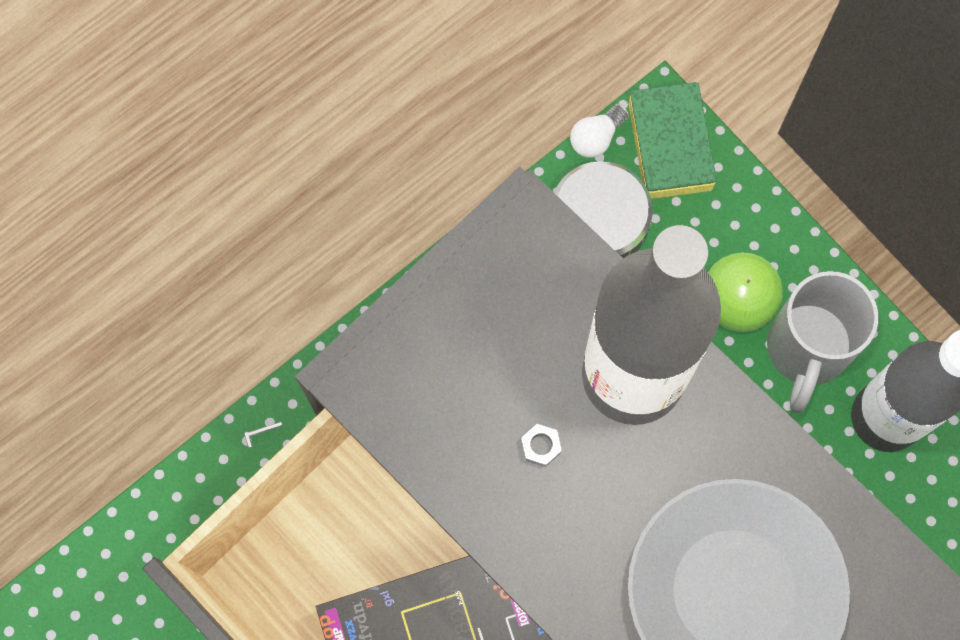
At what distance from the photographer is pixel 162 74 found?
7.046ft

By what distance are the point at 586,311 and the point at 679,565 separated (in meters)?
0.197

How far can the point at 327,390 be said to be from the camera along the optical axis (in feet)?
3.788

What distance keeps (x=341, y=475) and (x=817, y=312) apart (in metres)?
0.420

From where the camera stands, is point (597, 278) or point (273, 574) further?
point (273, 574)

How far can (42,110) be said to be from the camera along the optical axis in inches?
84.09

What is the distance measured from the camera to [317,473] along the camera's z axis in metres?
1.284

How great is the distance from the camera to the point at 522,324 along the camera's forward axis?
1.166 meters

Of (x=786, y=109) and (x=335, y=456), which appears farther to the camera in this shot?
(x=786, y=109)

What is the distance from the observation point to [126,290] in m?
2.070

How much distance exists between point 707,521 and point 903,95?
81.3 centimetres

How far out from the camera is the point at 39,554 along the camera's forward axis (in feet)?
6.507

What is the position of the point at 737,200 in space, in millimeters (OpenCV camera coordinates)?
(221, -103, 1358)

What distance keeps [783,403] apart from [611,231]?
0.662 ft

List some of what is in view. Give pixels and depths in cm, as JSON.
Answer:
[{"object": "sponge", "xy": [672, 140], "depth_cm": 134.5}, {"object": "hex key", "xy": [259, 431], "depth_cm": 130.7}]

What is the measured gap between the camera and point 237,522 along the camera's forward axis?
1216 millimetres

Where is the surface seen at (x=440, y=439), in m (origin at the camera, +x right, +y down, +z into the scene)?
(-0.029, 0.086, 1.145)
